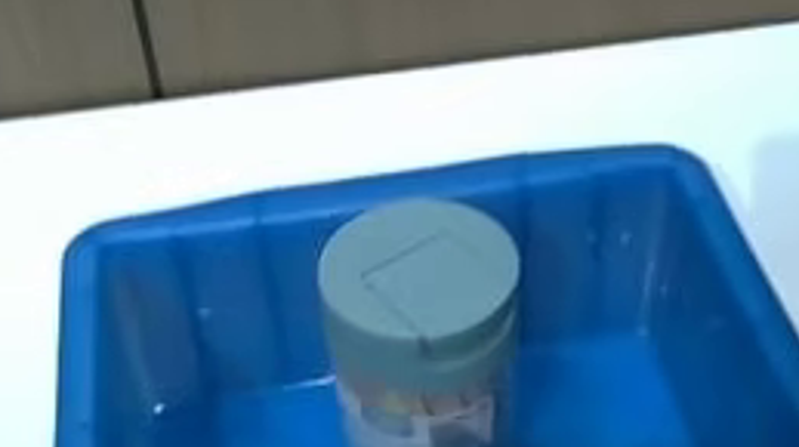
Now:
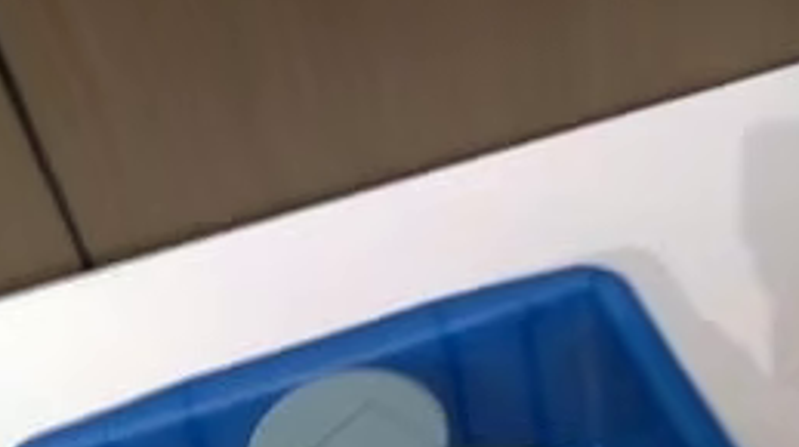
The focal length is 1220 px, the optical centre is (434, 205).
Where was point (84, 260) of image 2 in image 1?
[156, 89]
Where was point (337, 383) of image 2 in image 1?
[415, 209]
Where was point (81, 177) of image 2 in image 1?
[167, 3]
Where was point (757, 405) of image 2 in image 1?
out of view
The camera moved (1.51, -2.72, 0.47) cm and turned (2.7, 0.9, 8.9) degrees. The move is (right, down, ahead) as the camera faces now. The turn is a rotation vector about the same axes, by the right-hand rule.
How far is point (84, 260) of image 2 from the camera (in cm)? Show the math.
Match in image 1: (156, 89)
Lens distortion: small
Without the rotation = (156, 89) rotated by (-2.7, -0.9, -8.9) degrees = (126, 192)
Shift in y = 192 - 260 = -68 px
Pixels from centre = 192 - 205 = -13 px
Depth = (focal length × move down - pixels from centre × move ahead) / shift = (1220 × (-2.72) - (-13) × 0.47) / (-68) = (-3318.4 - (-6.11)) / (-68) = -3312.29 / (-68) = 48.7 cm
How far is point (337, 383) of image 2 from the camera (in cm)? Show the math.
Match in image 1: (415, 209)
Lens distortion: small
Without the rotation = (415, 209) rotated by (-2.7, -0.9, -8.9) degrees = (401, 271)
Shift in y = 271 - 383 = -112 px
Pixels from centre = 271 - 205 = 66 px
Depth = (focal length × move down - pixels from centre × move ahead) / shift = (1220 × (-2.72) - 66 × 0.47) / (-112) = (-3318.4 - 31.02) / (-112) = -3349.42 / (-112) = 29.9 cm
